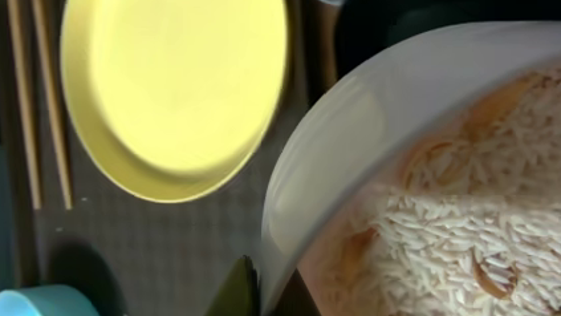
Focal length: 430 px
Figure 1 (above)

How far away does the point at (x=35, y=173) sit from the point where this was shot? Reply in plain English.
The camera sees the point at (x=35, y=173) at a depth of 0.362 meters.
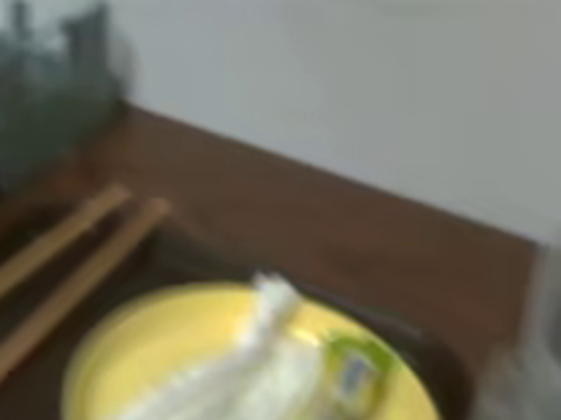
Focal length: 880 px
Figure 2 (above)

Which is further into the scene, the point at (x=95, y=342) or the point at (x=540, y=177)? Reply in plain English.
Checking the point at (x=95, y=342) against the point at (x=540, y=177), the farther from the camera turns out to be the point at (x=540, y=177).
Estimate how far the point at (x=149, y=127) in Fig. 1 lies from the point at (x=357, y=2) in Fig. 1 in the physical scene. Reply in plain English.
The Euclidean distance from the point at (x=357, y=2) in Fig. 1 to the point at (x=149, y=127) in Fig. 1 measures 0.169 meters.
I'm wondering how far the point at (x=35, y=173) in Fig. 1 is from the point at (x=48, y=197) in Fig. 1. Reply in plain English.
The distance of the point at (x=48, y=197) in Fig. 1 from the point at (x=35, y=173) in Fig. 1 is about 0.025 meters.
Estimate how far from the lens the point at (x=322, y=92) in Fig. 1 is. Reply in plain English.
The point at (x=322, y=92) in Fig. 1 appears at a camera distance of 0.218 meters.
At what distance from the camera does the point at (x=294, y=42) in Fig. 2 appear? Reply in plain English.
The range from the camera to the point at (x=294, y=42) in Fig. 2 is 0.648 meters.
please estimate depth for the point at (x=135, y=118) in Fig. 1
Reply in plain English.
The range from the camera to the point at (x=135, y=118) in Fig. 1 is 0.286 meters.
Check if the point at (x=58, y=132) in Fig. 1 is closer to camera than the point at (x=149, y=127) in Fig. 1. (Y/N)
N.
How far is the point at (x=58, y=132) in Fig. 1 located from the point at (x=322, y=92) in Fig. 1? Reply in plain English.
distance from the point at (x=58, y=132) in Fig. 1 to the point at (x=322, y=92) in Fig. 1 is roughly 0.229 meters
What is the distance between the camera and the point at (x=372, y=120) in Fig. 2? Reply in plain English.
The distance between the lens and the point at (x=372, y=120) in Fig. 2 is 0.655 meters.
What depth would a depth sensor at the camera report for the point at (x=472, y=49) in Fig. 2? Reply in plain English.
Judging by eye, the point at (x=472, y=49) in Fig. 2 is 0.605 meters from the camera.
